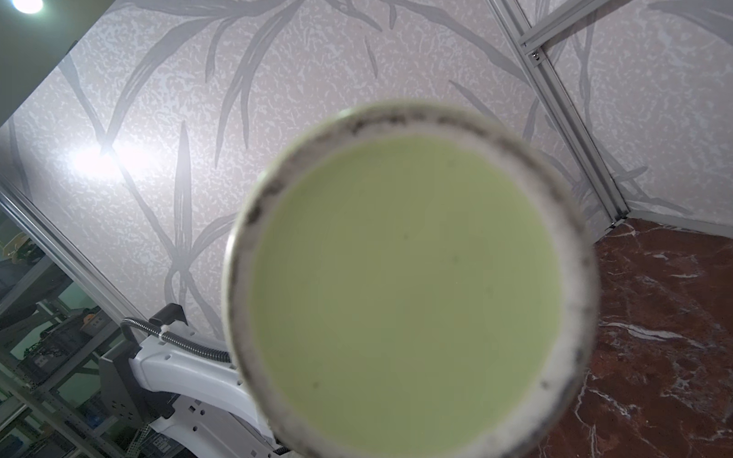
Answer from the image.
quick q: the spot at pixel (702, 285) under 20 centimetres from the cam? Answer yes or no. No.
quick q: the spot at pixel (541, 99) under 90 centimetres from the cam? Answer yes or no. Yes.
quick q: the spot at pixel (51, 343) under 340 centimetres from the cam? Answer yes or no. Yes.
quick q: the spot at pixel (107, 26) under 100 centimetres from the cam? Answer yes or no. Yes.
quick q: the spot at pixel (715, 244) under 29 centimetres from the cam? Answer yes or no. No.
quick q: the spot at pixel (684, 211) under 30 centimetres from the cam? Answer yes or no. No.
